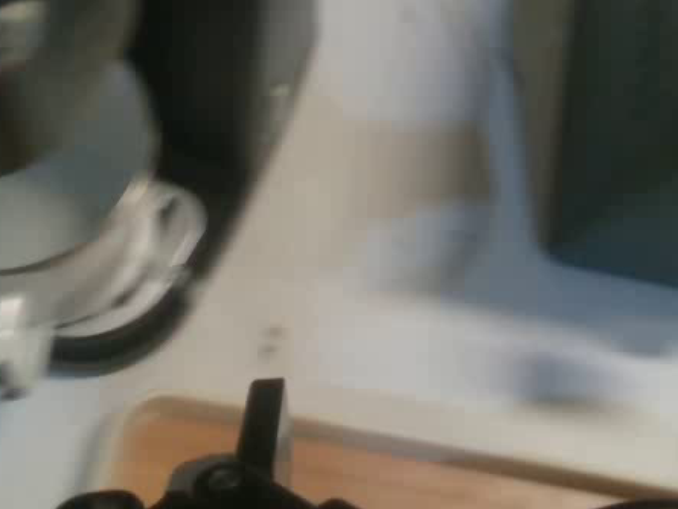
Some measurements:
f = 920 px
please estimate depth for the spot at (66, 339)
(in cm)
Somewhere near 33.0 cm.
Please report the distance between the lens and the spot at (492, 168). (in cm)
About 39.4 cm from the camera.
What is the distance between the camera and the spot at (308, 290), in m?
It's roughly 0.368 m from the lens.
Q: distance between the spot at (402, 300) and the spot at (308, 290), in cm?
Just about 3.8 cm.
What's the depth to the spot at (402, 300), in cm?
Close to 37.1 cm.
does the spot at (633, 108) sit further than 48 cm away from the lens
no
